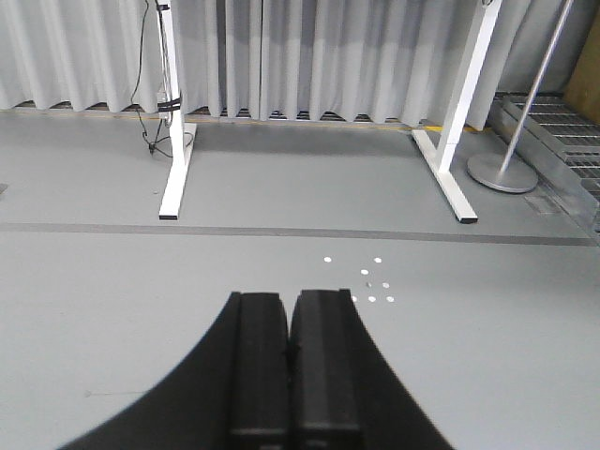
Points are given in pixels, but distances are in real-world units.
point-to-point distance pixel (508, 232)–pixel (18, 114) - 210 centimetres
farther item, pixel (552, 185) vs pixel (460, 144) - pixel (460, 144)
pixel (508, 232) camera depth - 160 centimetres
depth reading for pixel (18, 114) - 209 centimetres
